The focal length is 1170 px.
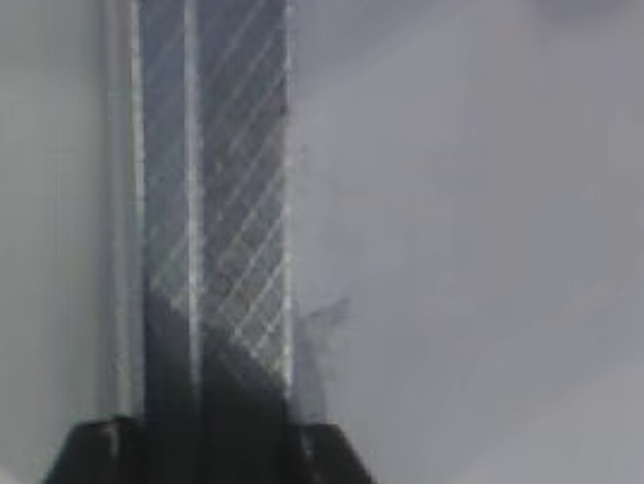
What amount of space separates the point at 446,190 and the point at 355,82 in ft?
0.06

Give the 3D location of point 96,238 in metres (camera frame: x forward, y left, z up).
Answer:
(0.130, 0.025, 0.000)

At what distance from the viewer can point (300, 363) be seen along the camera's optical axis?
0.14 metres

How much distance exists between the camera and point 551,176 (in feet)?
0.48

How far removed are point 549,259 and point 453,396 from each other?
0.81 inches

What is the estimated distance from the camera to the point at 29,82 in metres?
0.12

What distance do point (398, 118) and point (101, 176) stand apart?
35 millimetres

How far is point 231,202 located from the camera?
0.421ft

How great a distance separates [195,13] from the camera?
4.86 inches

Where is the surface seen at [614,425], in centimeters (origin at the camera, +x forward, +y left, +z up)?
(15.8, -3.7, -2.3)

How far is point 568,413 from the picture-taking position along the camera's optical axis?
15.6 cm

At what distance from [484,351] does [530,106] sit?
3.1cm

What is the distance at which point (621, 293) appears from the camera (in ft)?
0.51

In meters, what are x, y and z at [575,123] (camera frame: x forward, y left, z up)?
(0.147, -0.030, 0.014)

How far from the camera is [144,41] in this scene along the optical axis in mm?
123

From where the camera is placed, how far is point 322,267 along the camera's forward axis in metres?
0.14

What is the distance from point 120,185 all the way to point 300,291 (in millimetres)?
25
